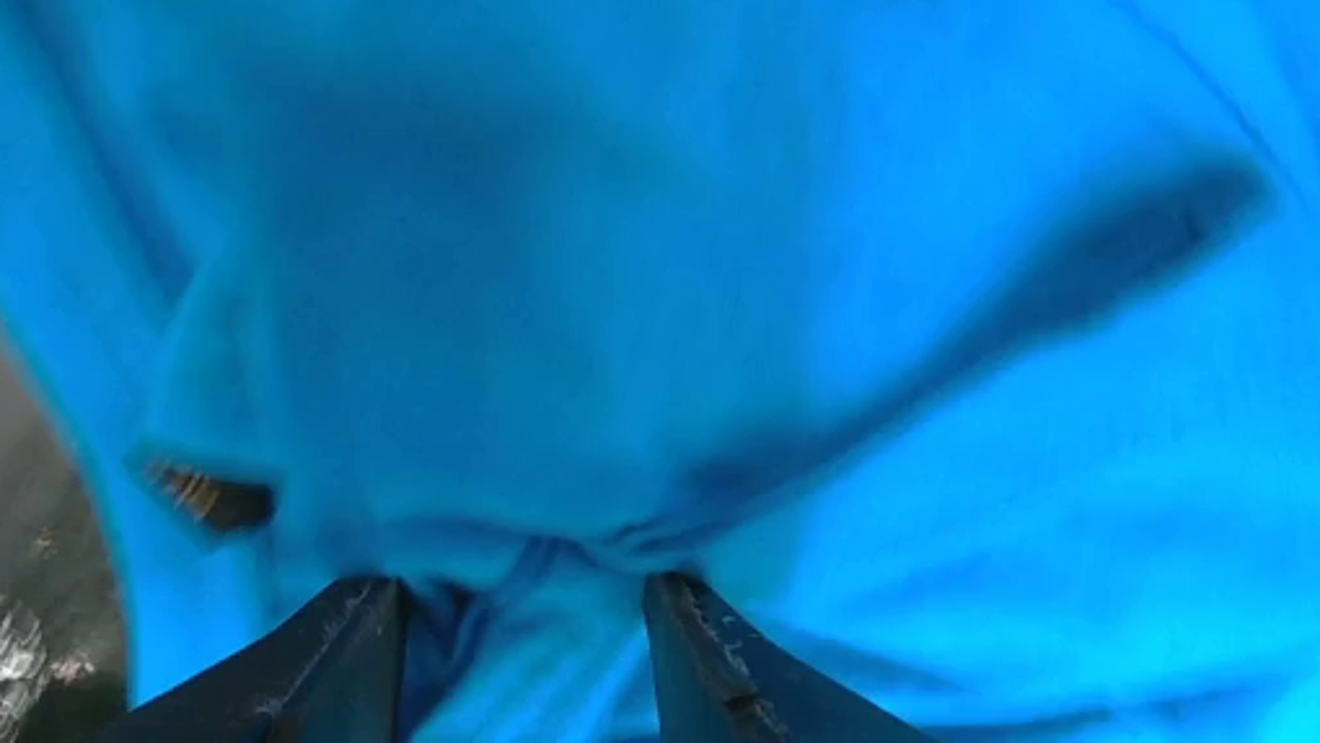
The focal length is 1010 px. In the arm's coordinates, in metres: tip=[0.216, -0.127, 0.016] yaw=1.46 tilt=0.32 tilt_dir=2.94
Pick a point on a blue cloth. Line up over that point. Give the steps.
Blue cloth: pixel (480, 192)
Spot straight below the gripper: (526, 593)
Gap right in the picture ~ -0.006 m
Gap up in the picture ~ 0.059 m
Picture right, in the arm's axes = (cos(yaw), sin(yaw)) = (cos(1.46), sin(1.46)) = (0.111, 0.994)
Picture up, in the arm's axes = (-sin(yaw), cos(yaw)) = (-0.994, 0.111)
Move = gap right * picture right + gap up * picture up = -0.006 * (0.111, 0.994) + 0.059 * (-0.994, 0.111) = (-0.059, 0.001) m
New position = tip + move = (0.216, -0.127) + (-0.059, 0.001) = (0.157, -0.126) m
Distance to move = sqrt((-0.059)**2 + 0.001**2) = 0.059 m
Lined up before moving (within 0.02 m)? 0.059 >= 0.02, so no
